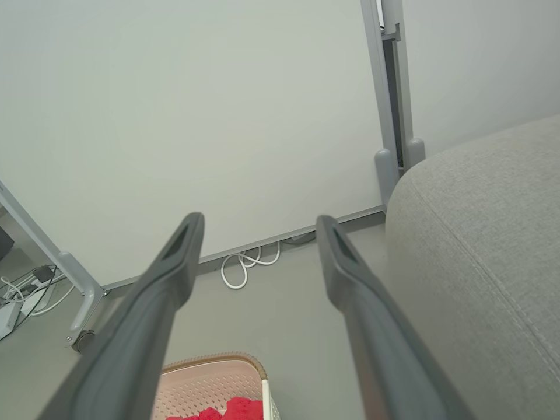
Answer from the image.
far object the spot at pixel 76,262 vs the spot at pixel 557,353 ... the spot at pixel 76,262
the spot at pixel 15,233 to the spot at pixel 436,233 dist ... 2517 millimetres
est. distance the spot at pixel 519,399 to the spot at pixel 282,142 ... 577 millimetres
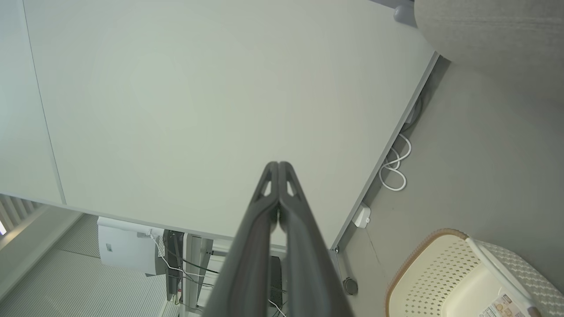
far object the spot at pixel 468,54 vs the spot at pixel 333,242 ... the spot at pixel 333,242
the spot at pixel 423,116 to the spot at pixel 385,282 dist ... 564 millimetres
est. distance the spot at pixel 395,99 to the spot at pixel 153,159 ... 823 millimetres
